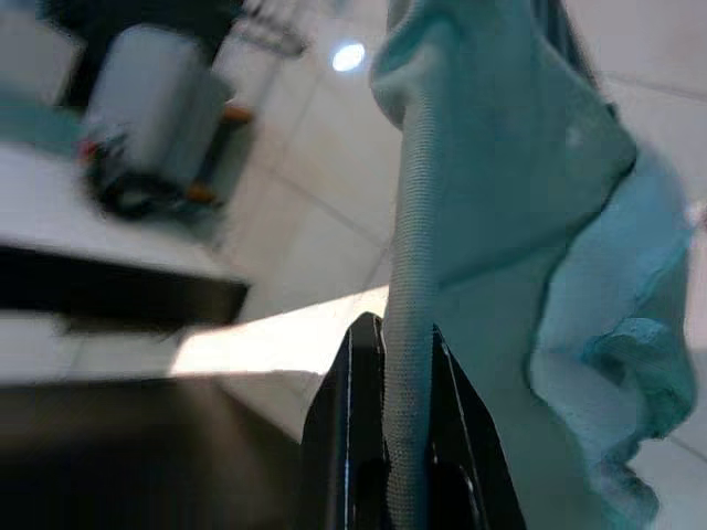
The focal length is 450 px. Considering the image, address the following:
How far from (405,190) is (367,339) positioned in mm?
30

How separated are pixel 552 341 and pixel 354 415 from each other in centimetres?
10.9

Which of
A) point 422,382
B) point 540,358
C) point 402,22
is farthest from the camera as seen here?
point 540,358

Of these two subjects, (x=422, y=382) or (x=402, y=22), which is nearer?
(x=422, y=382)

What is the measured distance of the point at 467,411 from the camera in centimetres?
7.3

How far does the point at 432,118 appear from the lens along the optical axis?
0.095 metres

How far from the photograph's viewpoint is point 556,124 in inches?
5.77

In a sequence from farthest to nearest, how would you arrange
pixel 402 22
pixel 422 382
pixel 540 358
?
1. pixel 540 358
2. pixel 402 22
3. pixel 422 382

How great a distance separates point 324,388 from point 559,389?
4.03 inches

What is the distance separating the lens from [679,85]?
850 millimetres

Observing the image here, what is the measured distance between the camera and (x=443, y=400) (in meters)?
0.074

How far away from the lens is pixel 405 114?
10.3 cm

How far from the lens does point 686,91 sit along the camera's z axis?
84.4 centimetres

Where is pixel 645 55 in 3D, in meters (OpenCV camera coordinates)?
(0.574, -0.414, 0.886)

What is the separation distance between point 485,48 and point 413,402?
0.299ft

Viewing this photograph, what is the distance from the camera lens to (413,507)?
68 millimetres

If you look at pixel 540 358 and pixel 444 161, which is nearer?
pixel 444 161

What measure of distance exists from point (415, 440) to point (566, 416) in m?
0.099

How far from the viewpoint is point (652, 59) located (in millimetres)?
880

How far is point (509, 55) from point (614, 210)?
3.40 inches

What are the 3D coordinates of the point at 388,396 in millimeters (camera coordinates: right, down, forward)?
(5, 22, 73)

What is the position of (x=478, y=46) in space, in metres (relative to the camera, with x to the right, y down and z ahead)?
(0.031, -0.055, 0.113)

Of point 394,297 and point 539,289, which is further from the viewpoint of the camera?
point 539,289
